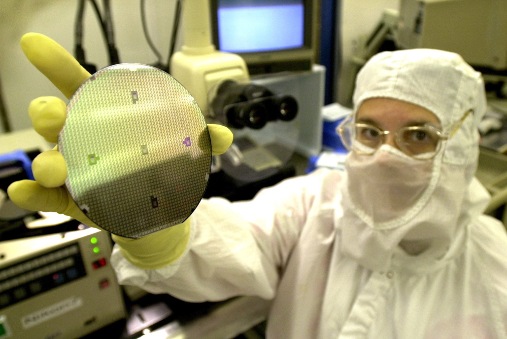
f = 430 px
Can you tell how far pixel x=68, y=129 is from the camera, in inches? Its depth is about 13 inches.
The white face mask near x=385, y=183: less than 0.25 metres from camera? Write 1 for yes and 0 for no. 0
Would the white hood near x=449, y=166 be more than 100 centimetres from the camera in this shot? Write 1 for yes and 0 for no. 0
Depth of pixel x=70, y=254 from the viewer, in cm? The camera is 54 centimetres from pixel x=70, y=254.
